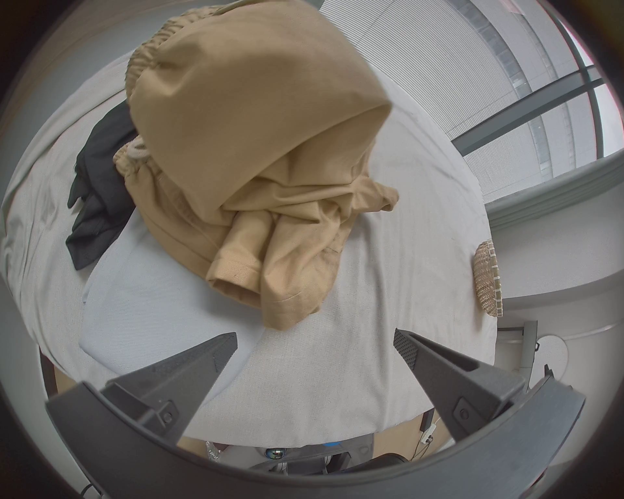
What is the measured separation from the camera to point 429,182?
39.1 cm

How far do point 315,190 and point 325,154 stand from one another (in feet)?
0.112

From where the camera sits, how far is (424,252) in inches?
12.12

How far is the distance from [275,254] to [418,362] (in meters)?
0.101

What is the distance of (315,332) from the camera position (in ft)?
0.580

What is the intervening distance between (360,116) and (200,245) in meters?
0.139

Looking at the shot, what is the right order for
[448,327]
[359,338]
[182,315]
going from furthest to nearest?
[448,327] → [359,338] → [182,315]

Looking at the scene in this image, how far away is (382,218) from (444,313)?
27.6 cm

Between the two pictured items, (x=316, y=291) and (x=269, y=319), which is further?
(x=316, y=291)

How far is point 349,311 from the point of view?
20.3cm

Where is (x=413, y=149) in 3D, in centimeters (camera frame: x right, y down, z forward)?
(29.7, -29.3, 39.9)

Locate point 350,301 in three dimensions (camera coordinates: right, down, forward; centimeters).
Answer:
(4.9, 6.6, 20.6)

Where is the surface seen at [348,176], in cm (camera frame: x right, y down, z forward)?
(3.0, -6.1, 13.1)

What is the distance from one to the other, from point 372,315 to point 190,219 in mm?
236

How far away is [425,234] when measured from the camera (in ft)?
1.059

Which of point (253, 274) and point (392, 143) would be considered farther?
point (392, 143)

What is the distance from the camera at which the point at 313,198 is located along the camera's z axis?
12.3 cm

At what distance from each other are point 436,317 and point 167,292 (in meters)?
0.439

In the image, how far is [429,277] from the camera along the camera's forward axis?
0.301 meters

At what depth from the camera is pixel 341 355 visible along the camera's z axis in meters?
0.184

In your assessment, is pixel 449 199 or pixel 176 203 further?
pixel 449 199

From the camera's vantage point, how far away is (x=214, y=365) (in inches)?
2.52

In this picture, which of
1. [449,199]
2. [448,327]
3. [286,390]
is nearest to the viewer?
[286,390]
